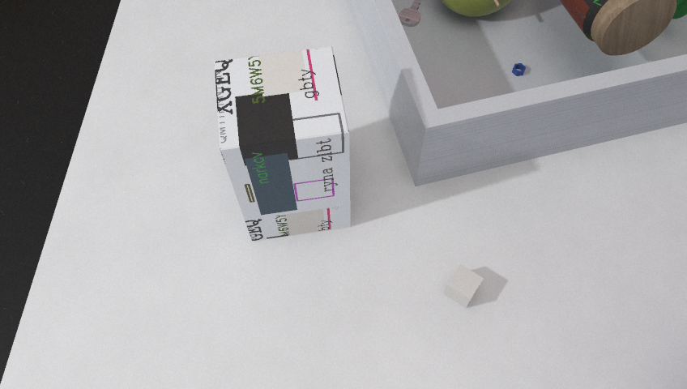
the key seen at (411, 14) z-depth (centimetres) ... 53
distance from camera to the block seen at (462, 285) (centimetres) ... 39
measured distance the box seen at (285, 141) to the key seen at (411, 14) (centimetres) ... 26
